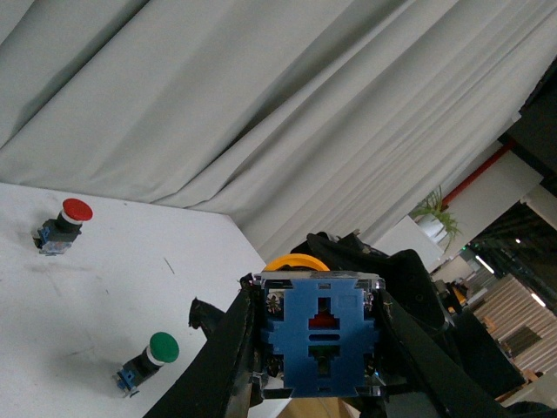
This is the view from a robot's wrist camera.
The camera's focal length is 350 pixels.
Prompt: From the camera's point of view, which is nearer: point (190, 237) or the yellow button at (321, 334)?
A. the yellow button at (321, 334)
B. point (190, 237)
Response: A.

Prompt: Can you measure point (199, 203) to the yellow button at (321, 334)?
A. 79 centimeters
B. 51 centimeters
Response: A.

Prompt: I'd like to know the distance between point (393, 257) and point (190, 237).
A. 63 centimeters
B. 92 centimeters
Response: A.

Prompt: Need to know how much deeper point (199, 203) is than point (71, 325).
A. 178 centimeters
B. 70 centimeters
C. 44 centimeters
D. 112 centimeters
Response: C.

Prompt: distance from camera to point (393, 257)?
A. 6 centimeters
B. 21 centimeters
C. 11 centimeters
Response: B.

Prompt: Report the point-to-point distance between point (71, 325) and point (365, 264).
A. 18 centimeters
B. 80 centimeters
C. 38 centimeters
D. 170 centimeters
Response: C.

